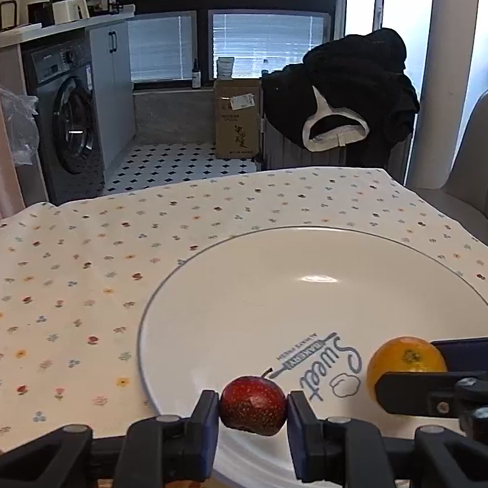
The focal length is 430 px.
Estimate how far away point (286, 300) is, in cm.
27.6
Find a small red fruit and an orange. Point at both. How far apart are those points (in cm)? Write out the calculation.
Small red fruit: pixel (251, 402), depth ≈ 14.4 cm
Orange: pixel (407, 352), depth ≈ 18.1 cm
Difference across the image ≈ 7.0 cm
Depth difference = 18.1 - 14.4 = 3.7 cm
Straight-line distance = √(difference across the image² + depth difference²) = √(7.0² + 3.7²) = 7.9 cm
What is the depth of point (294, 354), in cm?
24.9
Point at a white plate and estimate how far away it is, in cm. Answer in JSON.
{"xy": [305, 303], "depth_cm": 27.7}
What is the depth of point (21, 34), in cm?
105.1
